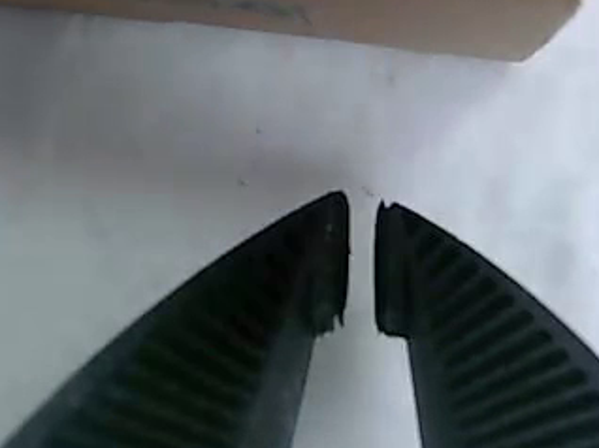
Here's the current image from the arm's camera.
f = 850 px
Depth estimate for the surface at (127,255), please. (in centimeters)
It's about 17.0 centimeters away.

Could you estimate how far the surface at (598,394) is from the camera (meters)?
Around 0.094 meters.

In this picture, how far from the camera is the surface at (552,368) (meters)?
Depth: 0.100 meters.

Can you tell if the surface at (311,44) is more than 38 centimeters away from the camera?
Nope.

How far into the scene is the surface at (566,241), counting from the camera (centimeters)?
Close to 16.0 centimeters.

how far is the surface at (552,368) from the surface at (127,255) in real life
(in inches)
Looks like 3.7 inches.

